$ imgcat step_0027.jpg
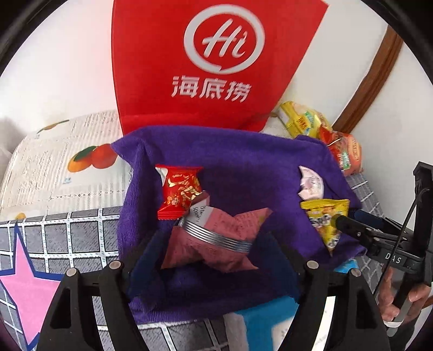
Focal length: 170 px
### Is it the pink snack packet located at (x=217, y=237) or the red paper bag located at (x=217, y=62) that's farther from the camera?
the red paper bag

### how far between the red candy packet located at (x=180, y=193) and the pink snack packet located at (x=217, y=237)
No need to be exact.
0.06m

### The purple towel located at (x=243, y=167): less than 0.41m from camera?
yes

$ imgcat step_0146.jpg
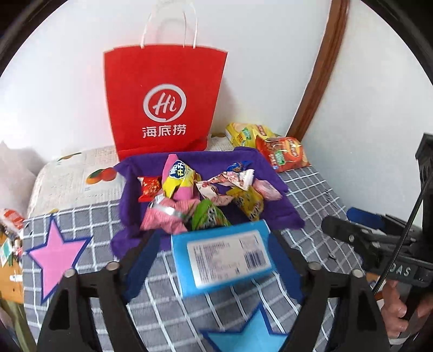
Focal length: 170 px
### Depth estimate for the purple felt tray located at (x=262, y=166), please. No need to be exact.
0.41m

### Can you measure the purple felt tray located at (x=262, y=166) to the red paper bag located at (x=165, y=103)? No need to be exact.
0.28m

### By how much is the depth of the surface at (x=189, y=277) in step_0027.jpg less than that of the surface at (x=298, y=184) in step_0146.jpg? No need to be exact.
0.30m

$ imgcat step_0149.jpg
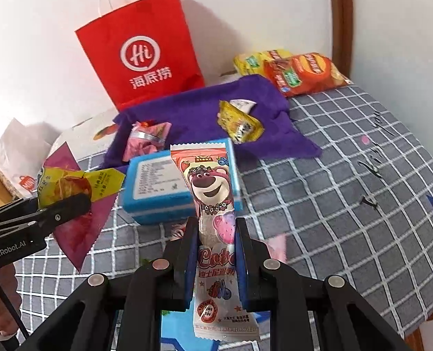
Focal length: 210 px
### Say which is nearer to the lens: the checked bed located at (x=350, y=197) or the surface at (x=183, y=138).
the checked bed located at (x=350, y=197)

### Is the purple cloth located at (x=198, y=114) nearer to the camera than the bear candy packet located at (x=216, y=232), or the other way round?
the bear candy packet

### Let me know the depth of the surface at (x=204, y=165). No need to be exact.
0.12m

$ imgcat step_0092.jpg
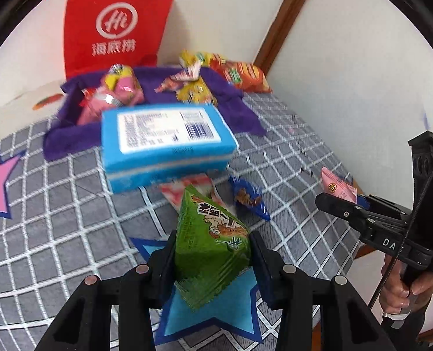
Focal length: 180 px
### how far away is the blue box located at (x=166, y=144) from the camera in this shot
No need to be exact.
0.18m

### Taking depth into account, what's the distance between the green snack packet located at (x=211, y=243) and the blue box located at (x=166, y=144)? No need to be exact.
0.12m

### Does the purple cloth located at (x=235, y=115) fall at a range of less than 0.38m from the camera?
yes

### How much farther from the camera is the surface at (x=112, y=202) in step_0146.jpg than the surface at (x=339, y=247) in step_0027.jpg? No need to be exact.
0.10m

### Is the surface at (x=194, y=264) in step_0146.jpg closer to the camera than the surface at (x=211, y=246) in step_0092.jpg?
no

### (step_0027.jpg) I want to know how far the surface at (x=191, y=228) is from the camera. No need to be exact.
0.12m

